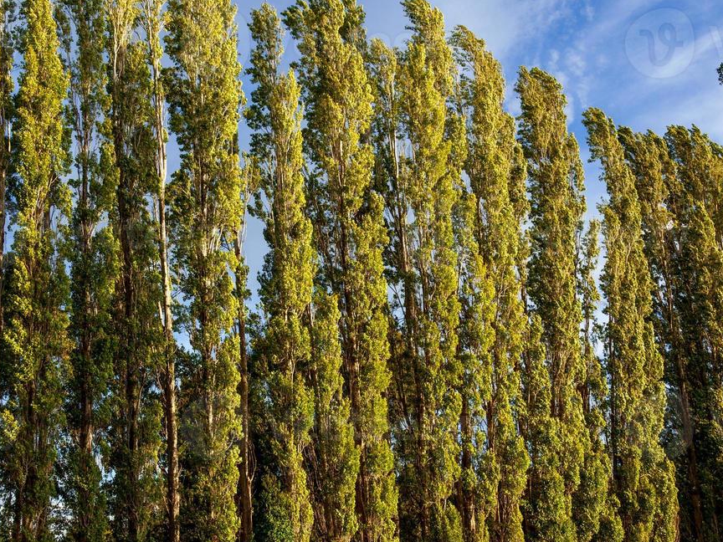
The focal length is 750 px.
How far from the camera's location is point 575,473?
3262 cm

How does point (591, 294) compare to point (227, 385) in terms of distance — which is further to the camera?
point (591, 294)

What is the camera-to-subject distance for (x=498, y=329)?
1246 inches

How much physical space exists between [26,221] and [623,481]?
2915 cm

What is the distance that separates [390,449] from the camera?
2645 cm

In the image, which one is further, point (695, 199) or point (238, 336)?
point (695, 199)

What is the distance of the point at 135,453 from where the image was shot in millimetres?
22319

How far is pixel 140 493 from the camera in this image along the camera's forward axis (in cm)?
2195

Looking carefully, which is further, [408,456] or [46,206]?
[408,456]

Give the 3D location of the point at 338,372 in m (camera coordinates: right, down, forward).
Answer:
(-0.84, 3.51, 26.03)

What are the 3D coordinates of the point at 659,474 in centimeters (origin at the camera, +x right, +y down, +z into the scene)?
(1378, 951, 3708)

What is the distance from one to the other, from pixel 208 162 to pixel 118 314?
5.99m

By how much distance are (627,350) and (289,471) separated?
21.3 meters

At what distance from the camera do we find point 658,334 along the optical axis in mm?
45657

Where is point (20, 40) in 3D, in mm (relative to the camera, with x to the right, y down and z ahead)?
(-11415, -7740, 23843)

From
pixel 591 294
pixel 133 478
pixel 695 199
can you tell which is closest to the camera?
pixel 133 478

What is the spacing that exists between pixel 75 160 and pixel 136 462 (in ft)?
34.2

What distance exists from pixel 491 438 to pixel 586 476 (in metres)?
6.07

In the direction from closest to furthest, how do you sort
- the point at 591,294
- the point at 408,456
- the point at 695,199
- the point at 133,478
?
the point at 133,478 → the point at 408,456 → the point at 591,294 → the point at 695,199

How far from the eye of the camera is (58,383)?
21194mm

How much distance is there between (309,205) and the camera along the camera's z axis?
2985 centimetres

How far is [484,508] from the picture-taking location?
28.4m

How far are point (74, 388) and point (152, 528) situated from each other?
5054 mm
